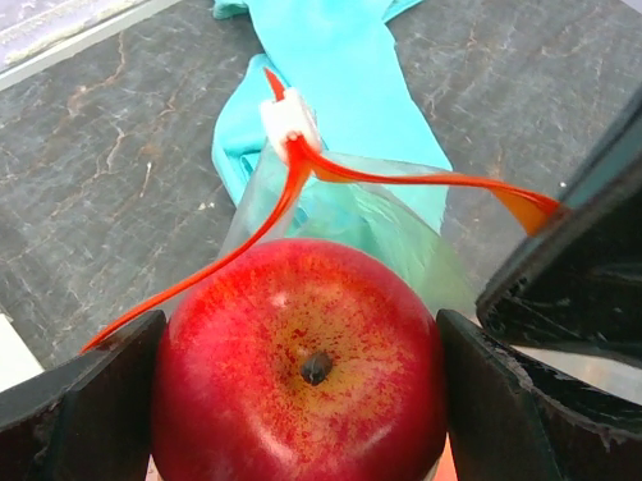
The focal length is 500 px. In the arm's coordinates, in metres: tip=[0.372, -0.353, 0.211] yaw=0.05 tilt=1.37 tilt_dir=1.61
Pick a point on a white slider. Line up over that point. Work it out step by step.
White slider: at (289, 118)
Spot straight below the gripper: (301, 322)
Gap right in the image ≈ -0.003 m
Gap up in the image ≈ 0.026 m
Image right, in the arm's axes = (cos(yaw), sin(yaw)) = (cos(0.05), sin(0.05)) = (0.999, 0.050)
Image up, in the arm's axes = (-sin(yaw), cos(yaw)) = (-0.050, 0.999)
Move = gap right × image right + gap up × image up = -0.003 × (0.999, 0.050) + 0.026 × (-0.050, 0.999) = (-0.004, 0.026) m
Goal = tip + move = (0.372, -0.353) + (-0.004, 0.026) = (0.368, -0.327) m
Distance to move = √((-0.004)² + 0.026²) = 0.026 m
Lined up to begin with (within 0.02 m)? 0.026 ≥ 0.02, so no
